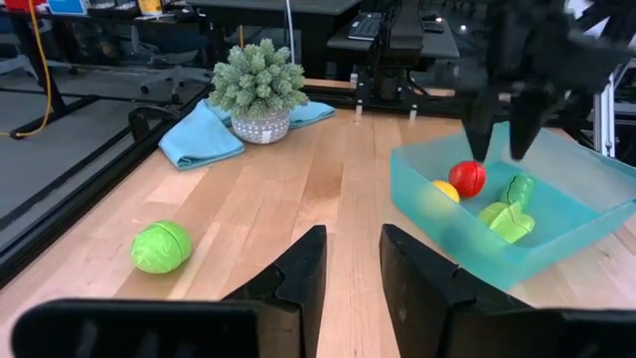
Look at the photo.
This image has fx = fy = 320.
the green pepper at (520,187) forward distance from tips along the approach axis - 11.2in
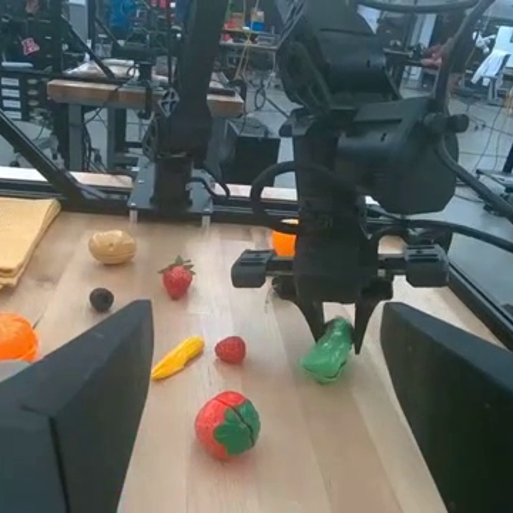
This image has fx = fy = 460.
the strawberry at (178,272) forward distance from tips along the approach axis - 14.4in
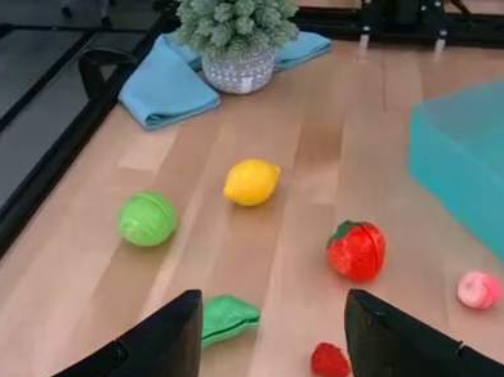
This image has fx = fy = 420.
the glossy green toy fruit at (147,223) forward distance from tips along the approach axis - 9.4in
